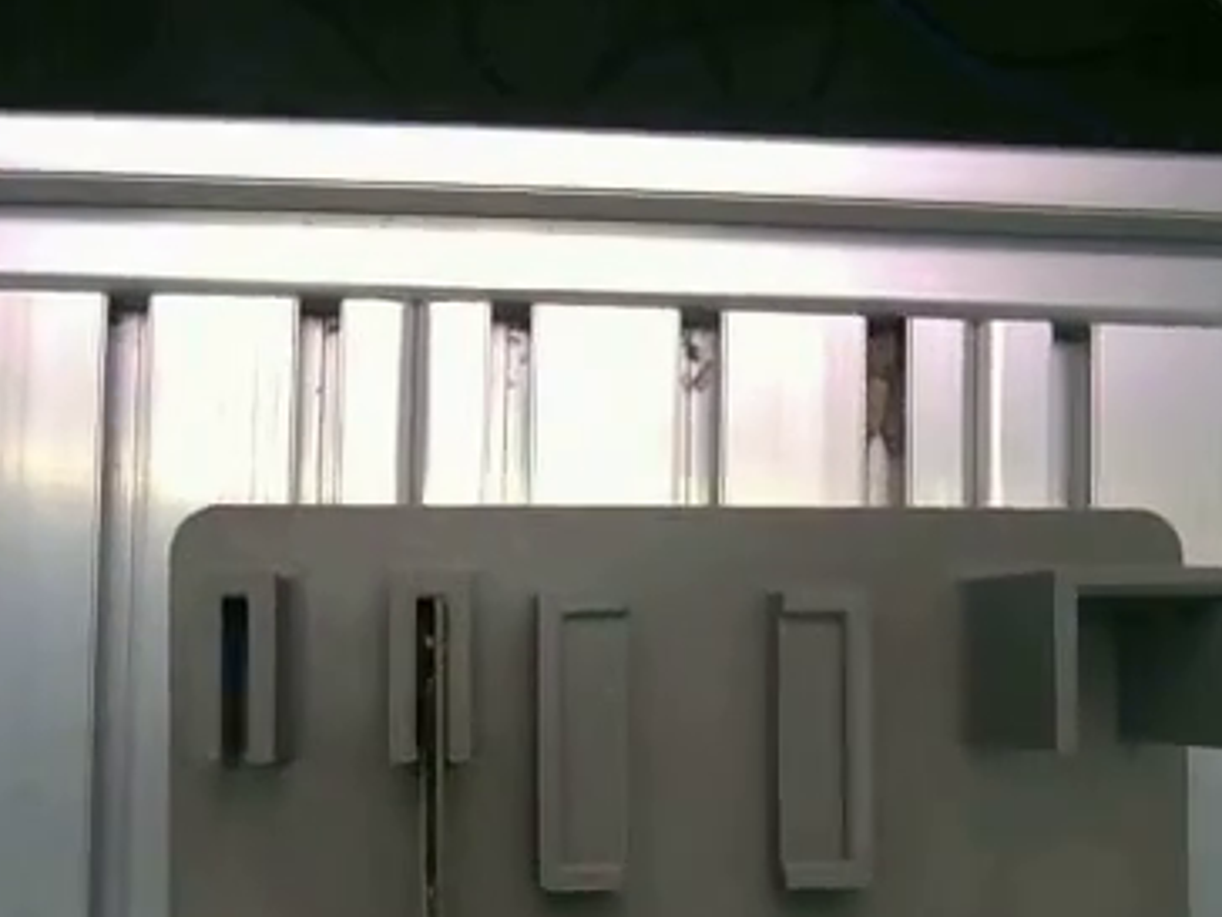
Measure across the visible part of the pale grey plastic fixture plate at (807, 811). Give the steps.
Physical size ≈ 20.6 cm
Edge pixels: (174, 893), (1184, 898)
Size in pixels = √((1184 - 174)² + (898 - 893)²) = 1010 px
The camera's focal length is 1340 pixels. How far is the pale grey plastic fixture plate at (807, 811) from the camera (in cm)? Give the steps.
Distance from the camera = focal length × physical size / size in pixels = 1340 × 20.6 / 1010 = 27.3 cm
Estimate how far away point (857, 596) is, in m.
0.259
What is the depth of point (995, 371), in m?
0.281
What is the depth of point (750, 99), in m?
1.105
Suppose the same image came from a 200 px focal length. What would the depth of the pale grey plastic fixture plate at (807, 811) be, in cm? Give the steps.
Distance from the camera = focal length × physical size / size in pixels = 200 × 20.6 / 1010 = 4.1 cm
